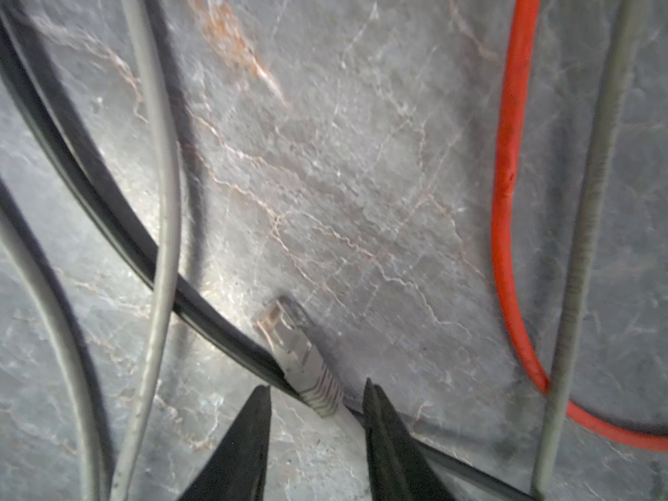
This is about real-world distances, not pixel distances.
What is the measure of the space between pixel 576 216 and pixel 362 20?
96 mm

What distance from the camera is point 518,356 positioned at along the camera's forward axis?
0.123m

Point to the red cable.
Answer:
(506,173)

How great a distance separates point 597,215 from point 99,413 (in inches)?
7.78

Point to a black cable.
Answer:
(107, 219)

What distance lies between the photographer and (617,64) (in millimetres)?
93

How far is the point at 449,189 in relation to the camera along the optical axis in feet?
0.332

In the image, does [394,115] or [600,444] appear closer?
[394,115]

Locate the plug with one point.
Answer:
[293, 347]

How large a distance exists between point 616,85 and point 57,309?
0.640 feet

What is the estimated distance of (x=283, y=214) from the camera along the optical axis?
9.7cm

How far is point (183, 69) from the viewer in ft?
0.270

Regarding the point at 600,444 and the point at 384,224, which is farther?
the point at 600,444

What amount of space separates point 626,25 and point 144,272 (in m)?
0.173

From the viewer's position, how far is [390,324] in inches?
4.44

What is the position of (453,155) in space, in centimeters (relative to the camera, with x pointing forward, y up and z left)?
(9.8, 3.1, -4.0)

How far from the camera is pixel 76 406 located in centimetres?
10.2

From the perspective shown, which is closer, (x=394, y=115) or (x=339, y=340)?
(x=394, y=115)

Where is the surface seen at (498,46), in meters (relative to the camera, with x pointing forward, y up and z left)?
(0.090, 0.061, -0.052)

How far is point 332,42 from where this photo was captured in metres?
0.085
